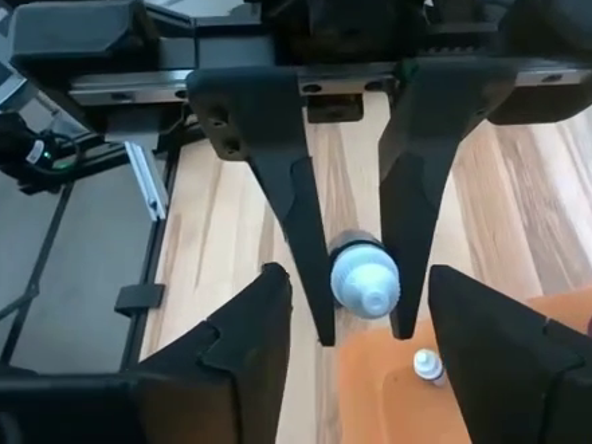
what depth is the white cap at <364, 275> at
A rough figure will do. Tell me briefly.
Answer:
About 11 cm from the camera.
